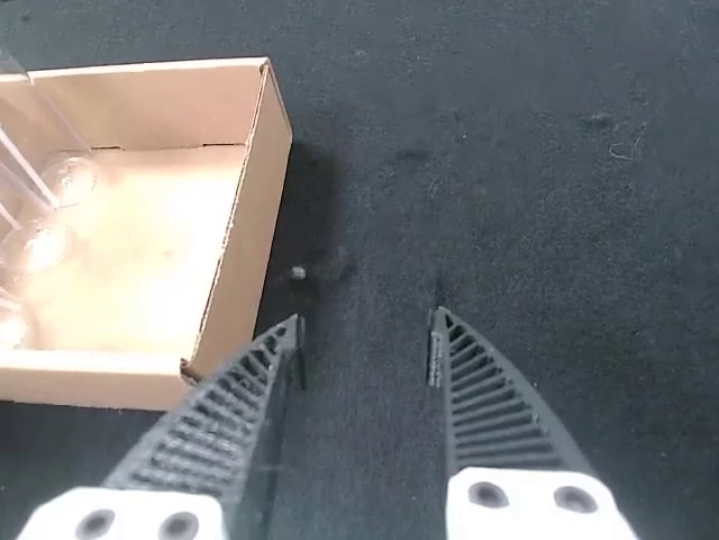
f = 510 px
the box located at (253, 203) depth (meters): 0.238
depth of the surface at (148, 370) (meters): 0.176
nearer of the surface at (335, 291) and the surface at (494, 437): surface at (494, 437)
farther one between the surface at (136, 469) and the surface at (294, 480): surface at (294, 480)
